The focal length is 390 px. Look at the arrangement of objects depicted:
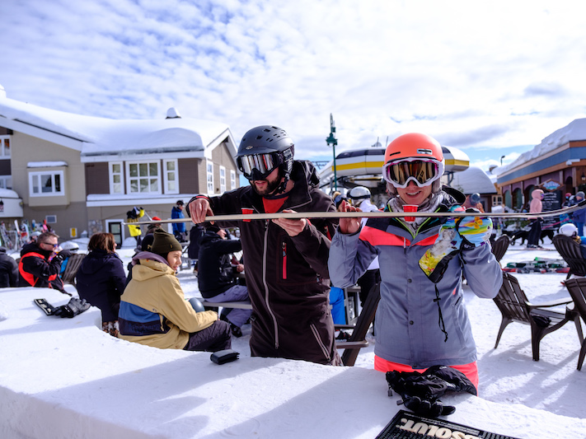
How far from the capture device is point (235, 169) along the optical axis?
30.6 metres

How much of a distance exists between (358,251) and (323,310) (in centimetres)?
53

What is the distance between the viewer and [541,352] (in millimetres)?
4630

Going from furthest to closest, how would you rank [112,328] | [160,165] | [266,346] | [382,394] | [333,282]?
[160,165] → [112,328] → [266,346] → [333,282] → [382,394]

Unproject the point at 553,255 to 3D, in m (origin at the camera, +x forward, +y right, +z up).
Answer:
(11.53, 7.87, -1.09)

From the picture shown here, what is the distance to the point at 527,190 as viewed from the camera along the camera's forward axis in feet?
88.4

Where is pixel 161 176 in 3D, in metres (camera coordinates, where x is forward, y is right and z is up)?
(22.22, -7.47, 2.43)

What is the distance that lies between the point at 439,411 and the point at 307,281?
1.06 meters

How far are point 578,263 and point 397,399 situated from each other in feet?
25.7

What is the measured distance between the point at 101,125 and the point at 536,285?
26.5m

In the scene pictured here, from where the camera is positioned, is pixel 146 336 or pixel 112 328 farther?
pixel 112 328

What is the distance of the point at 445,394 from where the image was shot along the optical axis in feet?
4.87

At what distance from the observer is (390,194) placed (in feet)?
7.14

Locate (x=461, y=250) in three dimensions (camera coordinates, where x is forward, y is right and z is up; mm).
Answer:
(1758, 770, -143)

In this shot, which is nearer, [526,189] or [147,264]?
[147,264]

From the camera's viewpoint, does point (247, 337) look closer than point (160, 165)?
Yes

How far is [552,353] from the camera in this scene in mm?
4569

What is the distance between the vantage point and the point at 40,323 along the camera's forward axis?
306 cm

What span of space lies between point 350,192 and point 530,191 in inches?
959

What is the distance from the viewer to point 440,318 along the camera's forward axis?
5.83 ft

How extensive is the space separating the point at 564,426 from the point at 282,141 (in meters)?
1.91

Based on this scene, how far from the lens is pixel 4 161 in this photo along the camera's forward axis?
2404 cm

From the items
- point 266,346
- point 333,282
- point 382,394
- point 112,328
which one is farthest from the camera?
point 112,328
